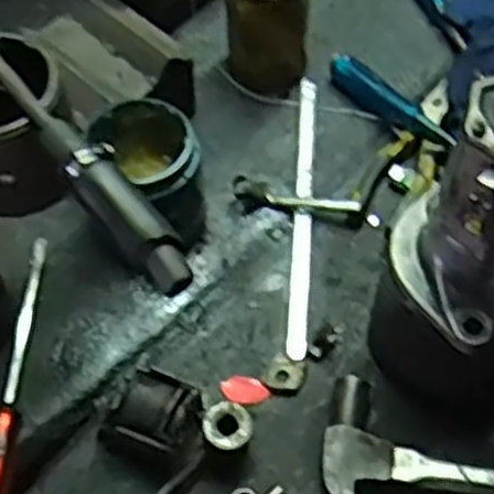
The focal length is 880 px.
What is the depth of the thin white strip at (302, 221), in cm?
76.2
